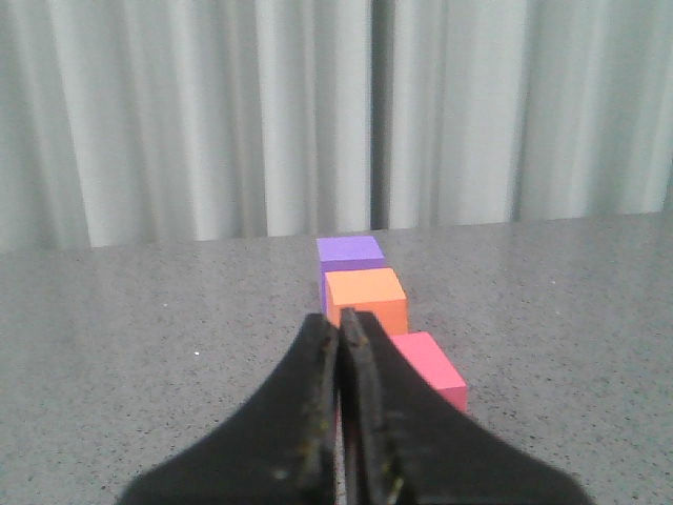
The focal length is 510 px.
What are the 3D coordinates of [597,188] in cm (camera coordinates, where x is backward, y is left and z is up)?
(-78.9, -39.5, 6.1)

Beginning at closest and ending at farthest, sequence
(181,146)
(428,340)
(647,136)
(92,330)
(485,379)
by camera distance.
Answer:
1. (428,340)
2. (485,379)
3. (92,330)
4. (181,146)
5. (647,136)

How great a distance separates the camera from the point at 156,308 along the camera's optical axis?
0.52m

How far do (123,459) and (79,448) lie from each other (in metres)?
0.04

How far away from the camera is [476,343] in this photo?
17.96 inches

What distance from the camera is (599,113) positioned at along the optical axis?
2.413 feet

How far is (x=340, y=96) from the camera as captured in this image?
68.4cm

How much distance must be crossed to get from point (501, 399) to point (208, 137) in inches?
18.89

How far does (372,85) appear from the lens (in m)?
0.70

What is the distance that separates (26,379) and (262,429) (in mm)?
435

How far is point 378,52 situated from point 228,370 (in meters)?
0.46

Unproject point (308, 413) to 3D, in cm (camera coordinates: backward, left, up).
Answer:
(-7.2, 0.4, -2.6)

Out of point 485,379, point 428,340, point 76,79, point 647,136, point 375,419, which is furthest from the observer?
point 647,136

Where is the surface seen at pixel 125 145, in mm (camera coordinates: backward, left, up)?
(-686, 280, 110)

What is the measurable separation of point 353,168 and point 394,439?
0.66 meters

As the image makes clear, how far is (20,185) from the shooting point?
68.0 centimetres

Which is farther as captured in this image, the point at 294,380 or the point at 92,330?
the point at 92,330

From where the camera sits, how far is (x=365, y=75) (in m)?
0.66

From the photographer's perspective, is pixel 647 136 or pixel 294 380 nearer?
pixel 294 380

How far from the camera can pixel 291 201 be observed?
0.72 metres

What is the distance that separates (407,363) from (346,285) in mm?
339

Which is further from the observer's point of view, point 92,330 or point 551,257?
point 551,257

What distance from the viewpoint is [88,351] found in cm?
45.2
